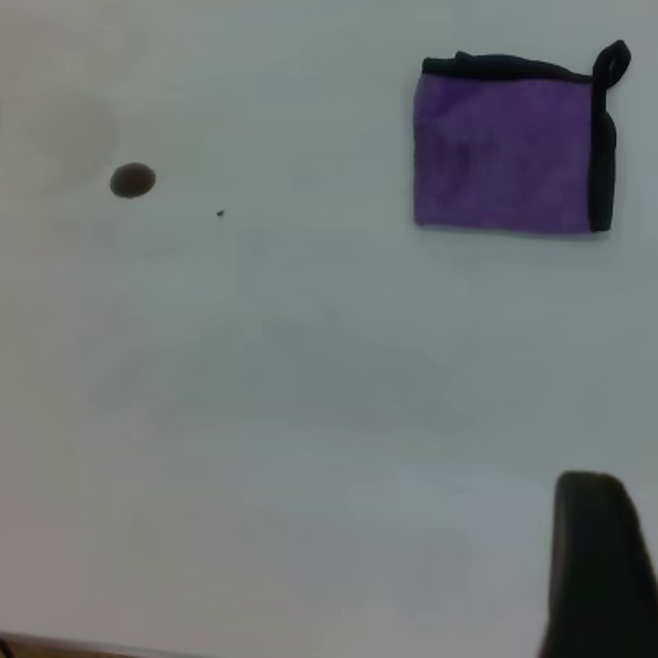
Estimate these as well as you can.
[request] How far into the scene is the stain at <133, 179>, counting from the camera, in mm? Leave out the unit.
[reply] 605
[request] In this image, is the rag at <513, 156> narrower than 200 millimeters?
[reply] yep
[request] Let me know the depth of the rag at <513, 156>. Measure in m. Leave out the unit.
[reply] 0.586
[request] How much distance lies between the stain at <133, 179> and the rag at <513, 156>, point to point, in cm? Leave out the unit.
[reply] 22.4
